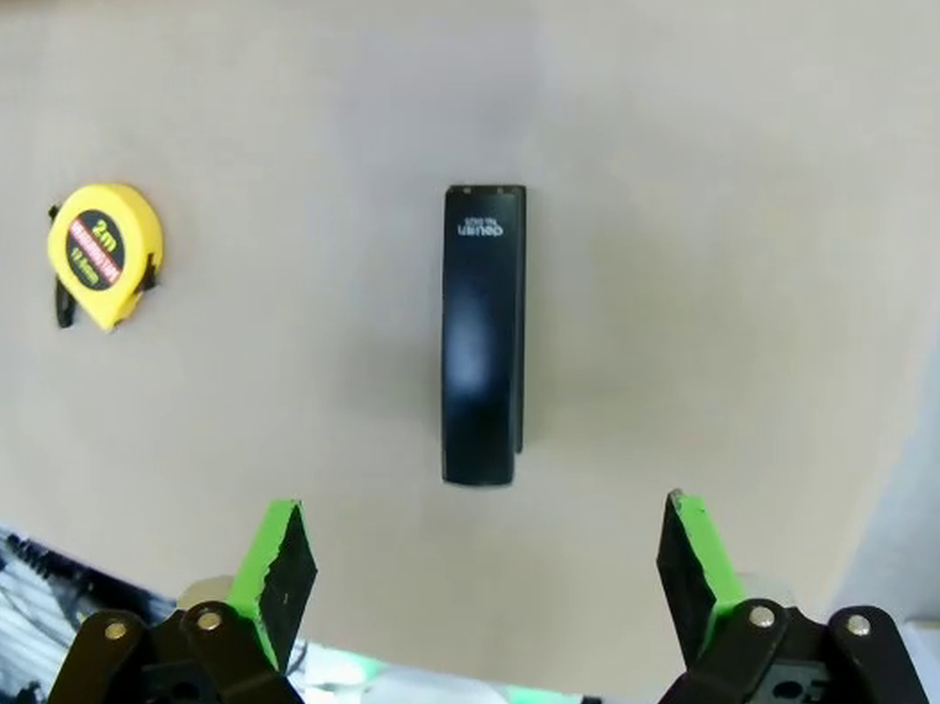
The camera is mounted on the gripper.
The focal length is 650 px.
**What's the real length of the stapler, longest dimension, in inches? Reply in plain English.**
around 4.5 inches

**Could you tell me whether the stapler would fit into a gap 2.3 inches wide? True or false?**
True

**How distant is the round yellow tape measure at (x=107, y=252) from the stapler at (x=486, y=334), in inches? Reply in plain English.**
approx 7.2 inches

